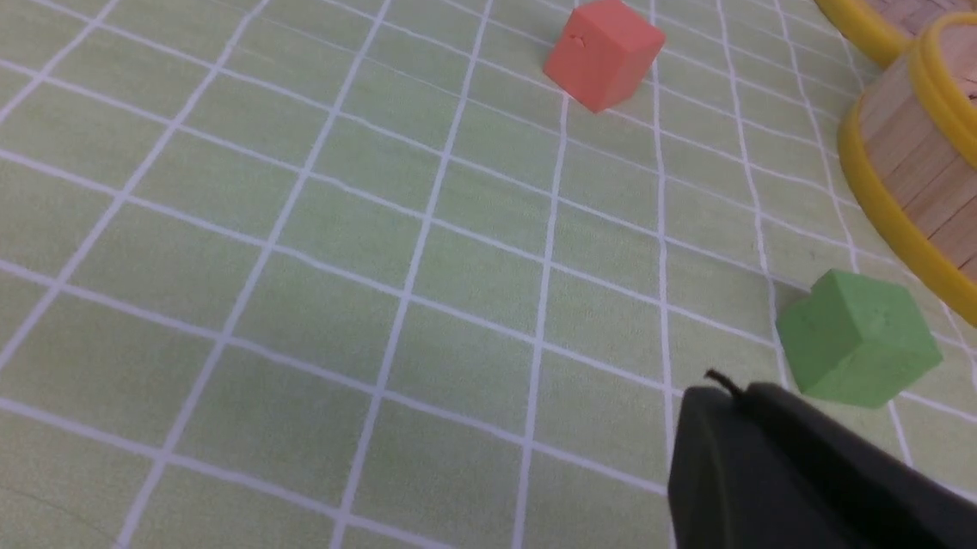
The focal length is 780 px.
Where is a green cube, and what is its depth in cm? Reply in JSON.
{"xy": [856, 338], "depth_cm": 27.3}
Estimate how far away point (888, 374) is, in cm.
28.3
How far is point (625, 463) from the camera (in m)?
0.245
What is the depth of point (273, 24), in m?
0.339
